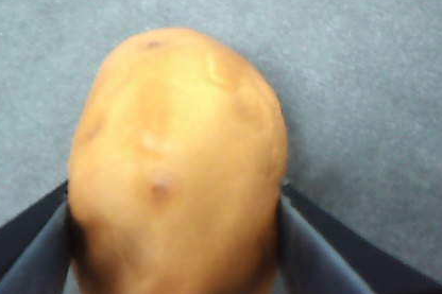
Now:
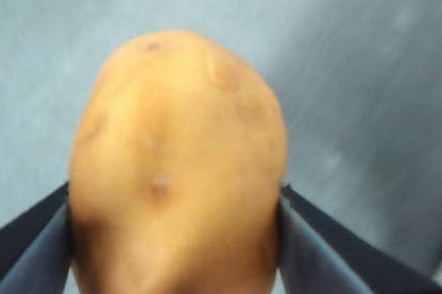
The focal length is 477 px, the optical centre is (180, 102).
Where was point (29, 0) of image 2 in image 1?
[27, 3]
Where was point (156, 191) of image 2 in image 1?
moved
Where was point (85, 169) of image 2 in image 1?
moved
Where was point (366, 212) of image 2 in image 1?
out of view
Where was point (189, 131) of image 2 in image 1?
moved
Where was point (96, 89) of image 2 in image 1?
moved
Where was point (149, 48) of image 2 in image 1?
moved
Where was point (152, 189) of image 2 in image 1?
moved
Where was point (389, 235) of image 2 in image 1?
out of view
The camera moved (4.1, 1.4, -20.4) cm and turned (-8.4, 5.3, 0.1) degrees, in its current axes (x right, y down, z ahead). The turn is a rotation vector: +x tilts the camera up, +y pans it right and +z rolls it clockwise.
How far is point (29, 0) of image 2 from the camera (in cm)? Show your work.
In image 1: (27, 3)
Lens distortion: small
Corrected for the turn = (27, 3) rotated by (8.4, -5.3, -0.1) degrees = (-32, -78)
Shift in y = -78 - 0 = -78 px
Pixels from centre = -78 - 102 = -180 px
Depth = (focal length × move down - pixels from centre × move ahead) / shift = (477 × 1.4 - (-180) × (-20.4)) / (-78) = (667.8 - 3672) / (-78) = -3004.2 / (-78) = 38.5 cm
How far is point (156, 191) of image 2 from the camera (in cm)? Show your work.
In image 1: it moved, so can't triangulate
Depth by eye ≈ 9.8 cm
